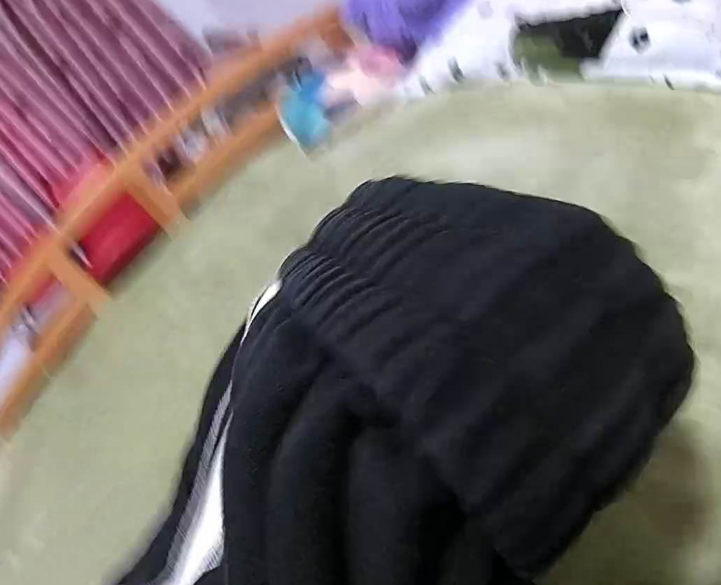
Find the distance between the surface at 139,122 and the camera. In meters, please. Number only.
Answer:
1.974
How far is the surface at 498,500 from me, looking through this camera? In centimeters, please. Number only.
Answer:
6.1
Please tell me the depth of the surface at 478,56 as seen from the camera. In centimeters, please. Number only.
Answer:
60.5
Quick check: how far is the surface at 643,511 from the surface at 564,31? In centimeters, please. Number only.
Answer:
56.6
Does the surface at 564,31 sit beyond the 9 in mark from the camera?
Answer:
yes
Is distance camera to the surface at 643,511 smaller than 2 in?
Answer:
no
